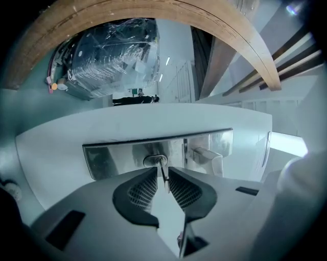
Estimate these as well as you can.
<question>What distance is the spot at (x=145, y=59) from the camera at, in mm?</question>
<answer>479 millimeters.</answer>
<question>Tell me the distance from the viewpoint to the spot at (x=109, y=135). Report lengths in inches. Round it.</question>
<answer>4 inches.</answer>
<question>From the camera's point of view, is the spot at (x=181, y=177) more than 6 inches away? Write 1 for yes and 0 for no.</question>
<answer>0</answer>
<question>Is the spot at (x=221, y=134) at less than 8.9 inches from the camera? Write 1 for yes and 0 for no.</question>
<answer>1</answer>
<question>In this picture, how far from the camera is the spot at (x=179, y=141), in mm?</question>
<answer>129 millimeters.</answer>
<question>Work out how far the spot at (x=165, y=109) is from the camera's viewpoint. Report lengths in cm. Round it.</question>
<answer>13 centimeters.</answer>
